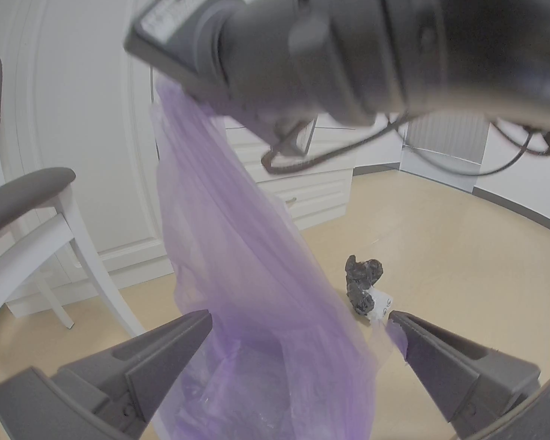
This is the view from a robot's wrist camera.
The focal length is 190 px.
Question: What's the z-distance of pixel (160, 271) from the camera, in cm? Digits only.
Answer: 61.6

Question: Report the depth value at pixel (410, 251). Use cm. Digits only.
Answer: 70.8

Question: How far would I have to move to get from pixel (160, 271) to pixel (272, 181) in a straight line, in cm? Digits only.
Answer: 50.3

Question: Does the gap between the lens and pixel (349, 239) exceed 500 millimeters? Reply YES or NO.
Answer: YES

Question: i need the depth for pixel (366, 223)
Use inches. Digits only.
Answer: 36.5

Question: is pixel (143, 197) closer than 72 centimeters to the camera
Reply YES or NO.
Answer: YES

